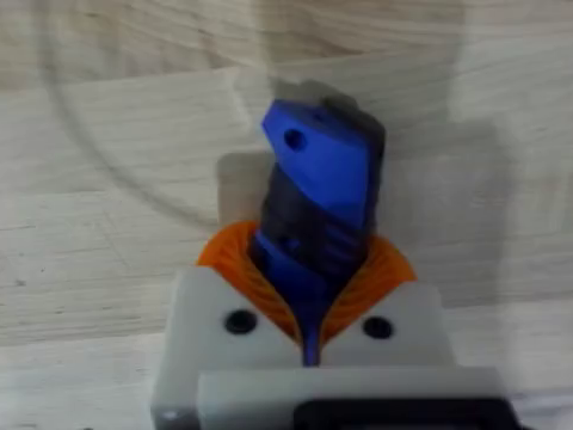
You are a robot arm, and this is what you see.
Does the surface at [135, 131] sit beyond the 80 mm mark from the camera? Return JSON. Answer: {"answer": true}
Can you tell how far the surface at [115, 142] is from the camera? Give it in millimetres. Return JSON. Answer: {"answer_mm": 180}
Next, the distance between the surface at [135, 131] and the surface at [115, 142]. Give it in millimetres. Return JSON. Answer: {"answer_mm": 10}
What's the distance to the surface at [172, 93] from the camera position? Give it in millimetres. Return JSON. Answer: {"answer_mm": 169}
Give me the depth of the surface at [226, 62]. Give it in millimetres. Return JSON. Answer: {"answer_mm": 163}
What distance is the surface at [299, 214] from the camera at? Give it in millimetres. Return JSON. Answer: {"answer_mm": 166}
What distance is there between the surface at [277, 269] and the surface at [26, 88]? Give it in millimetres. Return JSON. Answer: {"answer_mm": 118}
